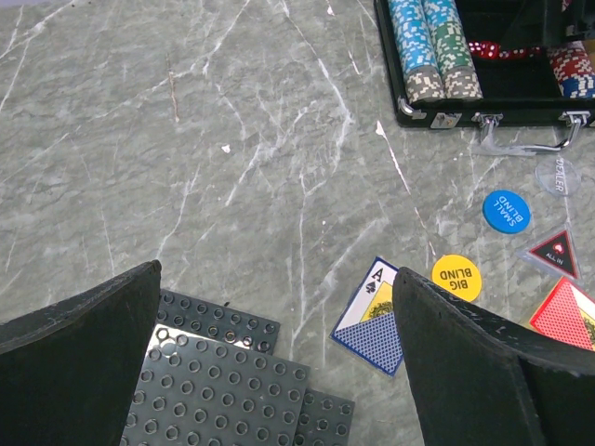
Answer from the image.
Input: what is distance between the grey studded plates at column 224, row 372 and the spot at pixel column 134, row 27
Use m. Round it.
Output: It comes to 0.44 metres.
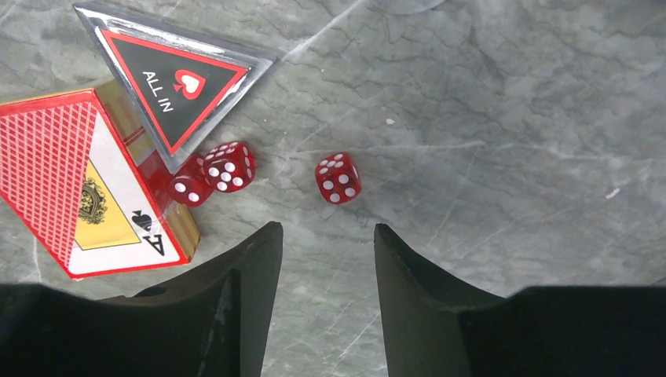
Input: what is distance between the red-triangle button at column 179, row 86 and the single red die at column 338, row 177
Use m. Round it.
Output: It comes to 0.08 metres.
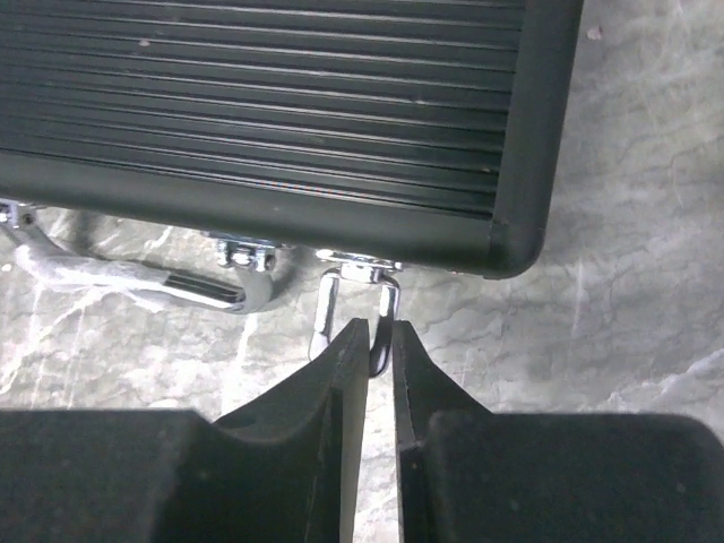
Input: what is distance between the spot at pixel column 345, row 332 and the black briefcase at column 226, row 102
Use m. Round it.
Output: It comes to 0.07 metres.
